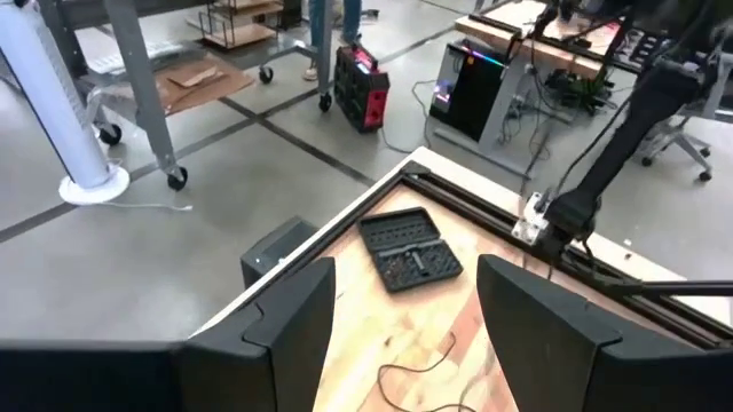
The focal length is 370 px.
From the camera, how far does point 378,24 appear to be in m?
4.175

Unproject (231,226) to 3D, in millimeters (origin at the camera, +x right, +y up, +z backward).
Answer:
(-659, -82, -1783)

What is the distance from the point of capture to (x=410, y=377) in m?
0.582

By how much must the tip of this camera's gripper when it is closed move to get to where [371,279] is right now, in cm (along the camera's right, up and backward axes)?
(-0.5, -11.5, -59.4)

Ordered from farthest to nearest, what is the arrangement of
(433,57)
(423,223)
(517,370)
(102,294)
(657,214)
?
1. (433,57)
2. (657,214)
3. (102,294)
4. (423,223)
5. (517,370)

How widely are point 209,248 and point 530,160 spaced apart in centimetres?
208.8

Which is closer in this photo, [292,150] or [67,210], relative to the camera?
[67,210]

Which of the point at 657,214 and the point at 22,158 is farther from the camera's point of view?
the point at 657,214

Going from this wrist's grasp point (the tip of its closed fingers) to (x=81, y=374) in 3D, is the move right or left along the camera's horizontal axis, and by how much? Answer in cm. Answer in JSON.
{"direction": "left", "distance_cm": 3.8}

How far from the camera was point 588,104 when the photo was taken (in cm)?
311.0

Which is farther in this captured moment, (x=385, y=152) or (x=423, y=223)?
(x=385, y=152)

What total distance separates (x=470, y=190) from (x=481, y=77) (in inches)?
69.21

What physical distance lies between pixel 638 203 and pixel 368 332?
2.490 m

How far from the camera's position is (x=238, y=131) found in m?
2.350

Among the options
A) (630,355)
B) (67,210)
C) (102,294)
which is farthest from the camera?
(67,210)

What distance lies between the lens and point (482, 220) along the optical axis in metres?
0.844

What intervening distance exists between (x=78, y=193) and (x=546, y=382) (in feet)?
7.322

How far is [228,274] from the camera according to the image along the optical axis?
158.9cm

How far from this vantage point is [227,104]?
8.395 feet

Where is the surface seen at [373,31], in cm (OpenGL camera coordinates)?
(5.4, 190.8, -396.9)

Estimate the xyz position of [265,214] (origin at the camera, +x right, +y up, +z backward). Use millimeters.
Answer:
(-520, -28, -1861)

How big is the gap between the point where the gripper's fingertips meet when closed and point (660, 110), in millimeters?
653

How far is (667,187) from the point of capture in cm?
255.4

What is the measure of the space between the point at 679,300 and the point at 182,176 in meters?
1.960

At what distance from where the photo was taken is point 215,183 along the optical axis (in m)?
1.980

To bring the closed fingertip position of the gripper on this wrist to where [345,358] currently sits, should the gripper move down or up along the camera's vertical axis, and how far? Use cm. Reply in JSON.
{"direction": "down", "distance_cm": 22.0}

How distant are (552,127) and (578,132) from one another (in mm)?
213
